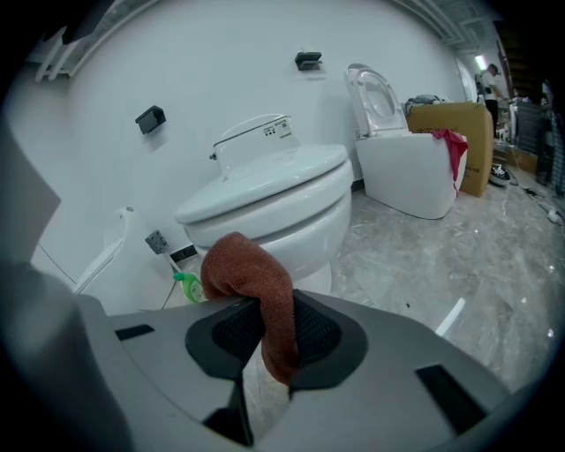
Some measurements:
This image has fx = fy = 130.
Camera-wise, pixel (x=253, y=116) or pixel (x=214, y=312), which is closer? Answer: Pixel (x=214, y=312) is closer to the camera.
Estimate the true distance between pixel (x=318, y=285) and pixel (x=317, y=309). Round it. Answer: Looks like 35 centimeters.
Depth estimate for pixel (x=222, y=138), please. Round it. Answer: I'd say 50 centimeters.
Depth estimate for pixel (x=318, y=285), please. Round it. Answer: The camera is 37 centimeters from pixel (x=318, y=285).
